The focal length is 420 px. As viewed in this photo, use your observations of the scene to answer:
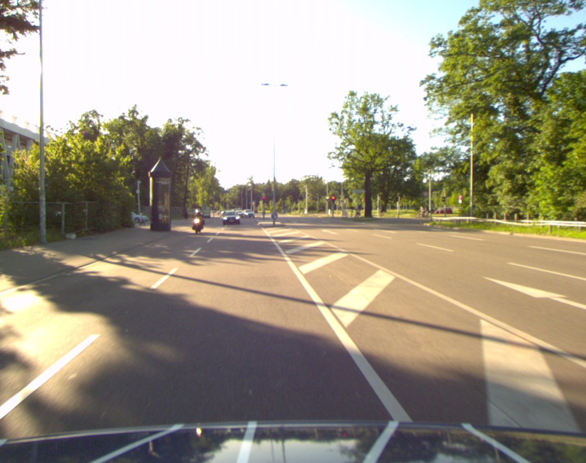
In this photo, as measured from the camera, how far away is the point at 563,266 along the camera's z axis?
446 inches

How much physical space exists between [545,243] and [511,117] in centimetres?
2683

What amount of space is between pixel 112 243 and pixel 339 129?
44.3 m

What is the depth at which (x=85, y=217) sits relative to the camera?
25122 mm

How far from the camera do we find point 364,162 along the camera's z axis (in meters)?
55.7

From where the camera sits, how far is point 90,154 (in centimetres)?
2732

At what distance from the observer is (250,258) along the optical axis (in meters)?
14.0

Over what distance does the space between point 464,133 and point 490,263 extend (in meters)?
33.4

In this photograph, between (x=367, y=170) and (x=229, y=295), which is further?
(x=367, y=170)

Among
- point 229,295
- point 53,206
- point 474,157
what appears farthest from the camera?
point 474,157

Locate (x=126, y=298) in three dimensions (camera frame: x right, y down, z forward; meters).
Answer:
(-3.34, 1.33, 8.06)

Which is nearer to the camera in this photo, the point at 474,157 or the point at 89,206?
the point at 89,206

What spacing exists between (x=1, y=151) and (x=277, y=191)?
39.1m

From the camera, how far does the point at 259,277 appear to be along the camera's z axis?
10202mm

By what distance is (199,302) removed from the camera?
7.48 metres

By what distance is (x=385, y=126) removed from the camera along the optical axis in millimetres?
56787

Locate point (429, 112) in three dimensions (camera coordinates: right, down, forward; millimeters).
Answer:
(14514, -12925, 46527)

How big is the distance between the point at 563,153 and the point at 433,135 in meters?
15.0

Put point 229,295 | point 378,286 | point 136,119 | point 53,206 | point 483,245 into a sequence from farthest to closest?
point 136,119 → point 53,206 → point 483,245 → point 378,286 → point 229,295

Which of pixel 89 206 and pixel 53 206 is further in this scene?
pixel 89 206

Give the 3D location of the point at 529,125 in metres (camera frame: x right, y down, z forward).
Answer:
(19.32, -8.83, 36.47)

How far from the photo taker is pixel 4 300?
26.1 feet

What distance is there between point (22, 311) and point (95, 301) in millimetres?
1229
